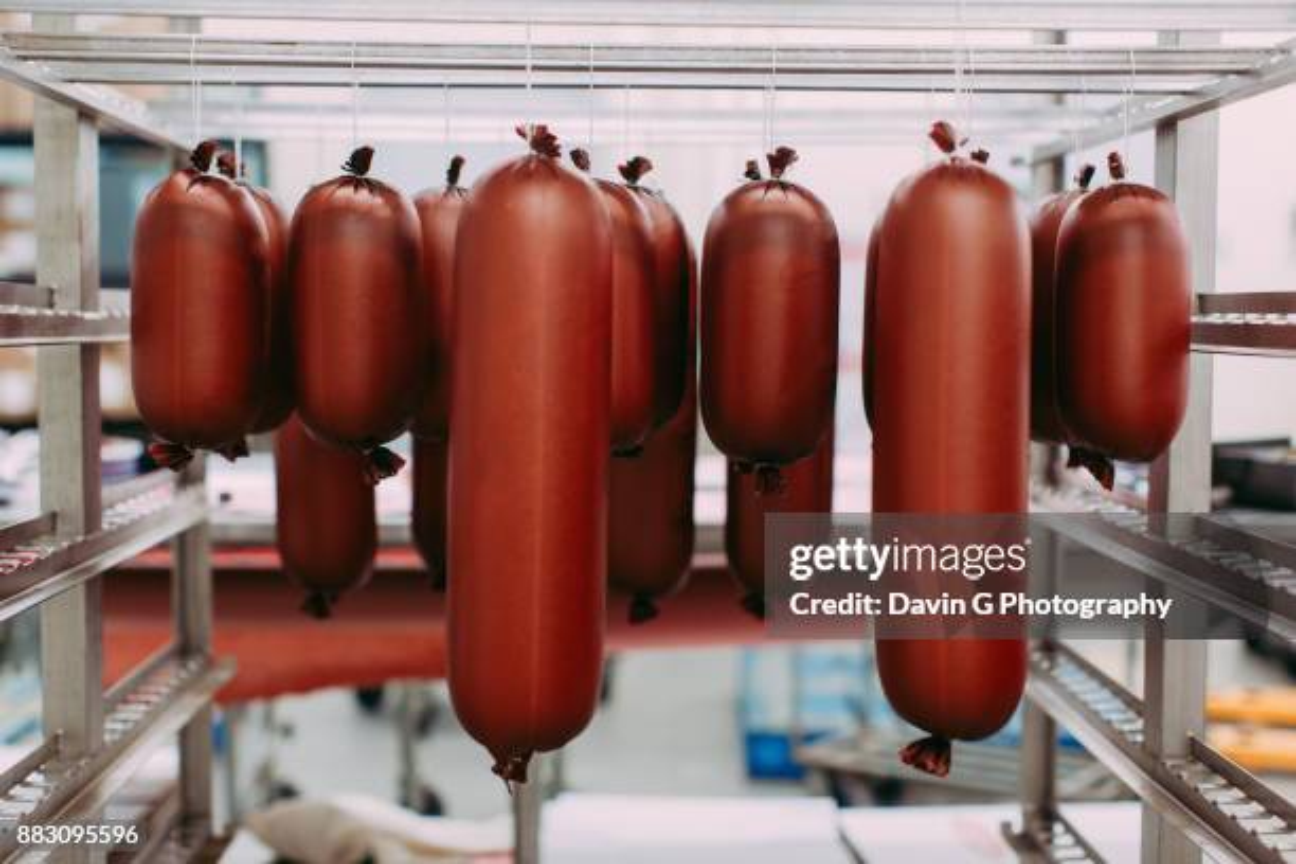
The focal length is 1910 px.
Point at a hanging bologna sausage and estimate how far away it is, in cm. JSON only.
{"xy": [532, 456], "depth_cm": 127.6}
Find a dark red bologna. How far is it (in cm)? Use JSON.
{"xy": [951, 416], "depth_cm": 129.5}
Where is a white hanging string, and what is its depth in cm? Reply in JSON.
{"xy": [1127, 102], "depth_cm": 145.9}
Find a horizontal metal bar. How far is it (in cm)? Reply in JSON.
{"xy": [608, 79], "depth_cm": 151.3}
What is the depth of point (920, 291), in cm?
130.2
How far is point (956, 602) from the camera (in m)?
1.321
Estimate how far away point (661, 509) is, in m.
1.615
